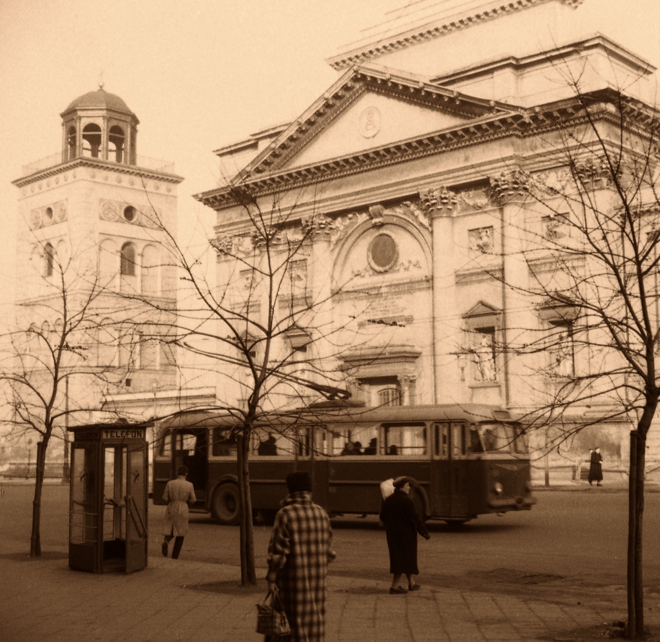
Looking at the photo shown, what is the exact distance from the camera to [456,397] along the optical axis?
4272 centimetres

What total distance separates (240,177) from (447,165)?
32.4 feet

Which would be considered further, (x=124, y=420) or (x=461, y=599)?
(x=124, y=420)

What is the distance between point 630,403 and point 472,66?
35.1m

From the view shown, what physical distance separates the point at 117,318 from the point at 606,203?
38.0m

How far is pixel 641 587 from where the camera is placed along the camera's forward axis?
34.2 feet

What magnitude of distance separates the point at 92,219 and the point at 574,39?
144 feet

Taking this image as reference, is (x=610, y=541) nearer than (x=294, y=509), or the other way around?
(x=294, y=509)

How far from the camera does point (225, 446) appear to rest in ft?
89.2

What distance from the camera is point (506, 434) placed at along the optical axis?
24.4 m

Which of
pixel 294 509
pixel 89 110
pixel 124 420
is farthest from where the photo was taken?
pixel 89 110

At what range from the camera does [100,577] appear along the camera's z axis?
15070 mm

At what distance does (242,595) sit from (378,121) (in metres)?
35.7

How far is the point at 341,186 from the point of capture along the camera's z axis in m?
47.9

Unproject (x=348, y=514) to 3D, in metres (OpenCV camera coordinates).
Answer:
(0.44, 4.66, 26.44)

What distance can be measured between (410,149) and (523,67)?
550 cm

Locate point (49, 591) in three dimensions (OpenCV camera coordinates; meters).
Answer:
(-3.50, 3.39, 13.72)

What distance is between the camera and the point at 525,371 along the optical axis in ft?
134

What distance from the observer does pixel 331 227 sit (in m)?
48.3

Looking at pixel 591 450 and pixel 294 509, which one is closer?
pixel 294 509

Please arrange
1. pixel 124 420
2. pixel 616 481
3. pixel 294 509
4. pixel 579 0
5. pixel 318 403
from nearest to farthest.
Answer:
1. pixel 294 509
2. pixel 124 420
3. pixel 318 403
4. pixel 616 481
5. pixel 579 0

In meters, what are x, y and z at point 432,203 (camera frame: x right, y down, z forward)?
(4.12, -4.70, 43.91)

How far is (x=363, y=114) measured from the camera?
4738 cm
